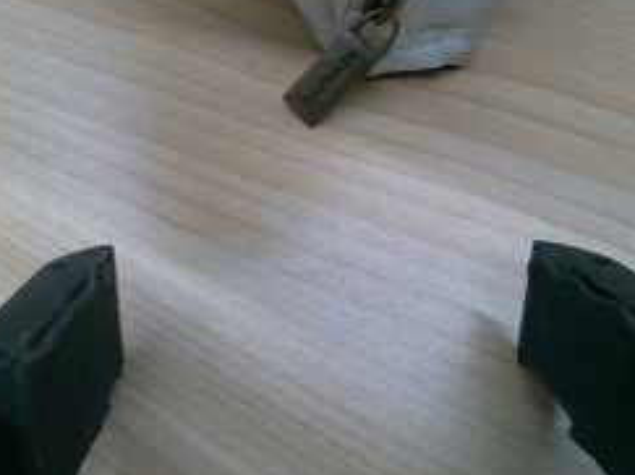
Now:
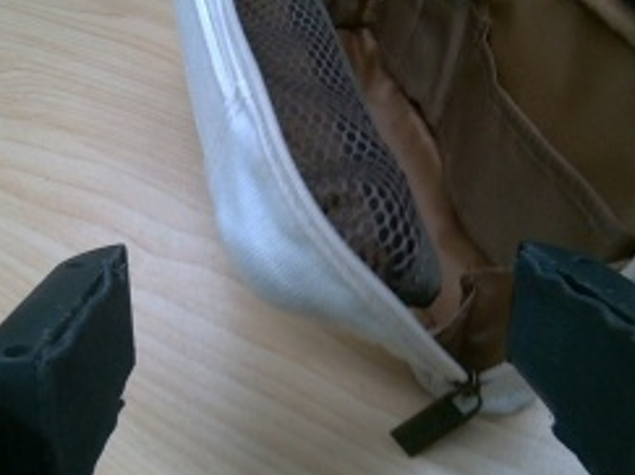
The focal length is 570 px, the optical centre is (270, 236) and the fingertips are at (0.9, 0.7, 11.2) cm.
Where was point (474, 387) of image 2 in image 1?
[386, 7]
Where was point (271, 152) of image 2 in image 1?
out of view
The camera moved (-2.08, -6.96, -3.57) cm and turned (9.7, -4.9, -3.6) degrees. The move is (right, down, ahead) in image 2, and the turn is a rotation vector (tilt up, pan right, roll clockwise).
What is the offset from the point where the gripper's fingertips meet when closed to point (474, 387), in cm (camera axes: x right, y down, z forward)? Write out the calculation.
Match in image 1: (386, 7)
Lens distortion: small
Without the rotation = (386, 7) rotated by (-9.7, 4.9, 3.6) degrees = (442, 118)
Parallax in y = 118 − 387 = -269 px
Pixels from centre = 118 − 236 = -118 px
Depth = (focal length × move down − pixels from centre × move ahead) ÷ parallax = (570 × (-6.96) − (-118) × (-3.57)) ÷ (-269) = (-3967.2 − 421.26) ÷ (-269) = -4388.46 ÷ (-269) = 16.3 cm
Right of the camera = (x − centre x) × depth ÷ focal length = (474 − 270) × 16.3 ÷ 570 = 5.8 cm
Down from the camera = (y − centre y) × depth ÷ focal length = (387 − 236) × 16.3 ÷ 570 = 4.3 cm
From the fingertips = (right, down, depth) − fingertips = (5.8, 4.3, 16.3) − (0.9, 0.7, 11.2) = (4.9, 3.6, 5.1) cm
If I closed now, would that point be between the fingertips? no
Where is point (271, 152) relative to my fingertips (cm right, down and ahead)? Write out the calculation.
Match in image 1: out of view, so can't triangulate
Estimated depth ≈ 12.3 cm
Right of the camera = (x − centre x) × depth ÷ focal length = (271 − 270) × 12.3 ÷ 570 = 0.0 cm
Down from the camera = (y − centre y) × depth ÷ focal length = (152 − 236) × 12.3 ÷ 570 = -1.8 cm
From the fingertips = (right, down, depth) − fingertips = (0.0, -1.8, 12.3) − (0.9, 0.7, 11.2) = (-0.9, -2.5, 1.1) cm
If I closed now, would that point be between the fingertips? no
